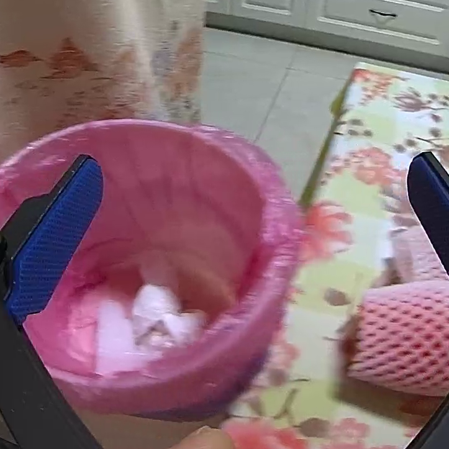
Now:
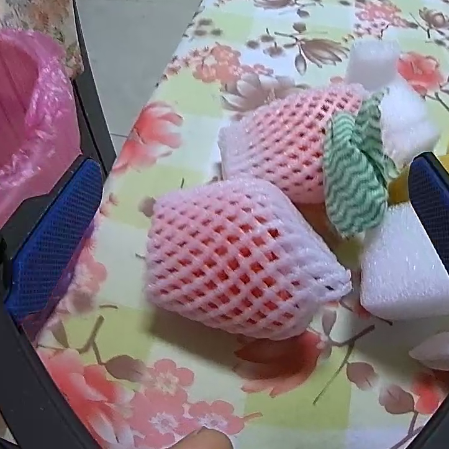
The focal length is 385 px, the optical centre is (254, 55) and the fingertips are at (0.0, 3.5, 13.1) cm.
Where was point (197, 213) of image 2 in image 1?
[408, 309]
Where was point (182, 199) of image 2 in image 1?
[388, 297]
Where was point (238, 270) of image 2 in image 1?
[439, 349]
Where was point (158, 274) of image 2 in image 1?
[369, 356]
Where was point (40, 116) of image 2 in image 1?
[283, 234]
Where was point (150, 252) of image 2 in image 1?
[356, 338]
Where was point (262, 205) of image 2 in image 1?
out of view
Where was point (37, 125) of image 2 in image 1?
[281, 242]
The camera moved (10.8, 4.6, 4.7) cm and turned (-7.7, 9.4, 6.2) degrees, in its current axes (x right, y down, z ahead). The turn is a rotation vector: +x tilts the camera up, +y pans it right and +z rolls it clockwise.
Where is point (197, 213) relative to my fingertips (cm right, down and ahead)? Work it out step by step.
Same point in image 1: (408, 309)
Lens distortion: too large to triangulate
Estimated depth ≈ 17.8 cm
Right of the camera ≈ -2.8 cm
Down from the camera ≈ 7.9 cm
Offset = (right, down, depth) − fingertips = (-2.8, 7.9, 17.8) − (0.0, 3.5, 13.1) = (-2.8, 4.4, 4.7) cm
Between the fingers? no
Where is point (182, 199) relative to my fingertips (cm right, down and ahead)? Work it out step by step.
Same point in image 1: (388, 297)
Lens distortion: too large to triangulate
Estimated depth ≈ 19.1 cm
Right of the camera ≈ -3.8 cm
Down from the camera ≈ 7.6 cm
Offset = (right, down, depth) − fingertips = (-3.8, 7.6, 19.1) − (0.0, 3.5, 13.1) = (-3.8, 4.1, 6.0) cm
Between the fingers? no
